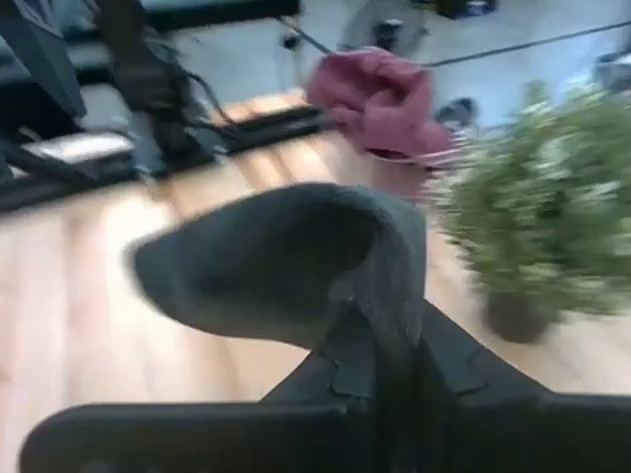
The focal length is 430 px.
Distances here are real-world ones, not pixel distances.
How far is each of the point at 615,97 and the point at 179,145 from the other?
0.53 m

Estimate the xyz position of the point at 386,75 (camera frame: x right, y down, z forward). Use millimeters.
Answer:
(77, -175, 464)

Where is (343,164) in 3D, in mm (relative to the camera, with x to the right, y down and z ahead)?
(42, -106, 635)

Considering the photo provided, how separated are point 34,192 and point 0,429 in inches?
13.62

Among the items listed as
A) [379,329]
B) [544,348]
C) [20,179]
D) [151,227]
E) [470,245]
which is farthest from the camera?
[20,179]

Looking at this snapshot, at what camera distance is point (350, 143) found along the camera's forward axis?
0.49m

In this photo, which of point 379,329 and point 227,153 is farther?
point 227,153

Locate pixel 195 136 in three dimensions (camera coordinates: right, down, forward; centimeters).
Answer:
(-17.8, -14.9, 66.0)

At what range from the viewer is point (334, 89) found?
0.52 meters

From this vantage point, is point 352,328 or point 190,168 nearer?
point 352,328

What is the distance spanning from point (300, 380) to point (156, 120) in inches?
24.13

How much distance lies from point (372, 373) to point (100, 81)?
984 millimetres

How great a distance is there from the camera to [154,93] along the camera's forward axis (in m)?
0.57

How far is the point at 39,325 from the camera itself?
44.6 centimetres

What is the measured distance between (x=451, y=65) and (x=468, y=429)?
136.37 inches

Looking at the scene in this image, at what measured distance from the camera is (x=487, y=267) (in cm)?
28.3

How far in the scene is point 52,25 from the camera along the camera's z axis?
187mm

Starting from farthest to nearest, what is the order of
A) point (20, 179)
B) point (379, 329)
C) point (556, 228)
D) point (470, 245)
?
point (20, 179), point (470, 245), point (556, 228), point (379, 329)

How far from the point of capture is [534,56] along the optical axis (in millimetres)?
3162

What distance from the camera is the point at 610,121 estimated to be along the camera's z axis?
0.27 metres

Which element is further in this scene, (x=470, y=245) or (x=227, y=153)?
(x=227, y=153)

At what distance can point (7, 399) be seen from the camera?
38.6cm

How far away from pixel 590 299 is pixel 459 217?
0.10m
